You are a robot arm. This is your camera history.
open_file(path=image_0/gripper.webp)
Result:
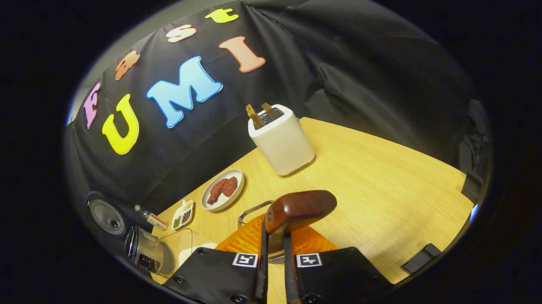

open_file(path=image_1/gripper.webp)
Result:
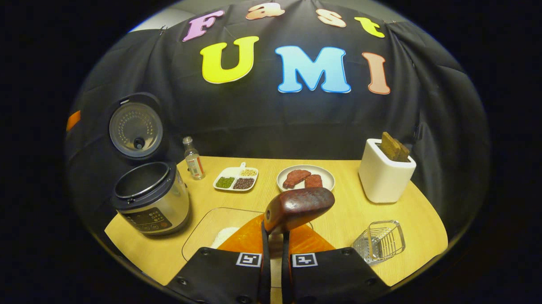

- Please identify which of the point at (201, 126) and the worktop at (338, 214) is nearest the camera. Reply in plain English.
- The worktop at (338, 214) sits closer.
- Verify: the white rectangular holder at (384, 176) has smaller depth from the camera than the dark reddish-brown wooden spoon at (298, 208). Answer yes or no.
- no
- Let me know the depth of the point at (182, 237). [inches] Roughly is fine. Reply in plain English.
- 10 inches.
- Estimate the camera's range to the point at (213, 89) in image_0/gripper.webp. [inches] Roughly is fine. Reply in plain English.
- The point at (213, 89) in image_0/gripper.webp sits about 25 inches away.
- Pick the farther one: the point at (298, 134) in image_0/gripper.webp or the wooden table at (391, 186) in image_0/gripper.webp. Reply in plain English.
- That's the point at (298, 134) in image_0/gripper.webp.
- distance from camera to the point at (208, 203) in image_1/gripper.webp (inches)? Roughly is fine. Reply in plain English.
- Somewhere near 16 inches.
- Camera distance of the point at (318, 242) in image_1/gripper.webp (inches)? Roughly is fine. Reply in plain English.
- Roughly 3 inches from the viewpoint.
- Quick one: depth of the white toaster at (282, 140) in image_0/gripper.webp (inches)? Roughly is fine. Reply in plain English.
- Estimated at 13 inches.
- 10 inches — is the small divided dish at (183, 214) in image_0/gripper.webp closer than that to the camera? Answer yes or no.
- no
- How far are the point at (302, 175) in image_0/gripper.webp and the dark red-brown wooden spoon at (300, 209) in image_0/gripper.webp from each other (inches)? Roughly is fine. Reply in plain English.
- Estimated: 12 inches.
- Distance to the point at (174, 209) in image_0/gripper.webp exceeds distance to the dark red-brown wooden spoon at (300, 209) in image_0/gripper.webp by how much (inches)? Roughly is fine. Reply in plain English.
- 21 inches farther.
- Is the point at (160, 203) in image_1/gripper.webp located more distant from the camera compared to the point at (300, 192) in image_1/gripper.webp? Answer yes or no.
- yes
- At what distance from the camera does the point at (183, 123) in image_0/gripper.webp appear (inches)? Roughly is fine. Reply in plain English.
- 25 inches.
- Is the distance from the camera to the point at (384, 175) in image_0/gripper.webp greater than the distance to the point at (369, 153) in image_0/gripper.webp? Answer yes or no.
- no
